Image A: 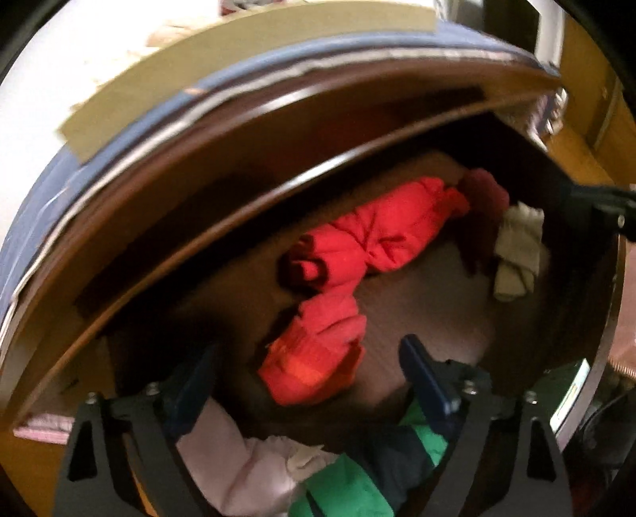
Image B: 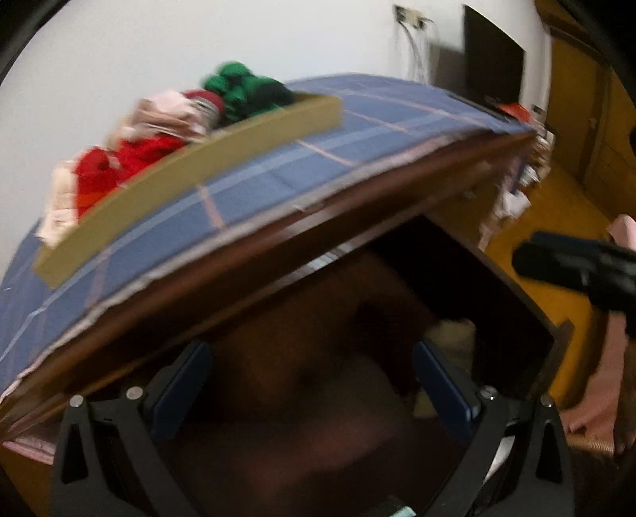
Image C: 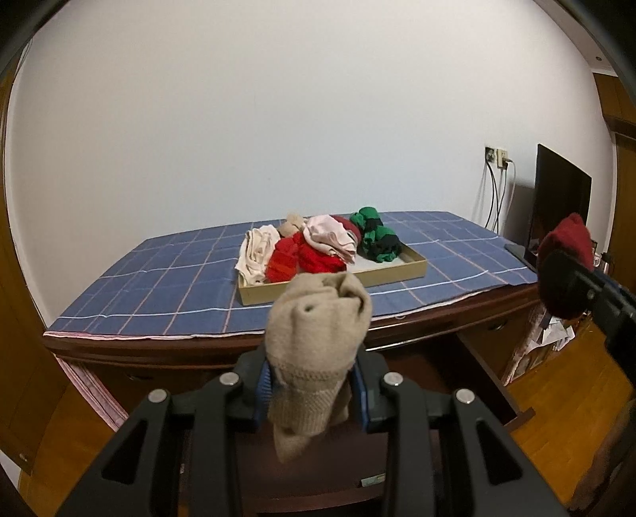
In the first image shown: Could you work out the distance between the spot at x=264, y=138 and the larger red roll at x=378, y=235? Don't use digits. Eleven centimetres
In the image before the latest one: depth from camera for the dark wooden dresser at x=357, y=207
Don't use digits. Fourteen centimetres
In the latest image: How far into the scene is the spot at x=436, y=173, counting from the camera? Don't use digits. Seventy-nine centimetres
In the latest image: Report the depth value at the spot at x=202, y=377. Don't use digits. Thirty centimetres
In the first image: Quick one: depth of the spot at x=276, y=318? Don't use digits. Eighteen centimetres
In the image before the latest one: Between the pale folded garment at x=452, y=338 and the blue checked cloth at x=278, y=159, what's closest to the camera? The blue checked cloth
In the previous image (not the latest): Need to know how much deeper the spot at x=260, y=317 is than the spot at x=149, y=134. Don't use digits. Twelve centimetres
